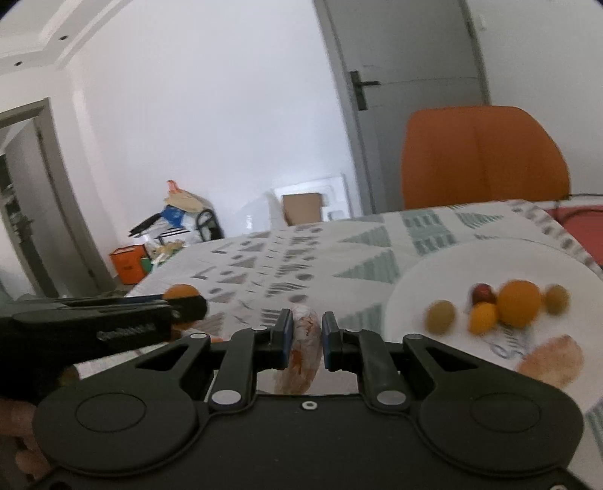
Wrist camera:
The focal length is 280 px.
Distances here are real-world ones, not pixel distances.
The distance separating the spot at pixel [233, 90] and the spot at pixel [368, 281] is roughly 5.5 feet.
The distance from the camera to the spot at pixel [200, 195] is 6.2 feet.
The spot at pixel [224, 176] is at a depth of 5.9 feet.
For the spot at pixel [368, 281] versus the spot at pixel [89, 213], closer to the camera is the spot at pixel [368, 281].
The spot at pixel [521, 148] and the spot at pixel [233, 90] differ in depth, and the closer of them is the spot at pixel [521, 148].
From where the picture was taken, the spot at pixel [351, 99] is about 4.7 feet away.
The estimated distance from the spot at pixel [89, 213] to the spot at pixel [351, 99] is 8.1 feet.
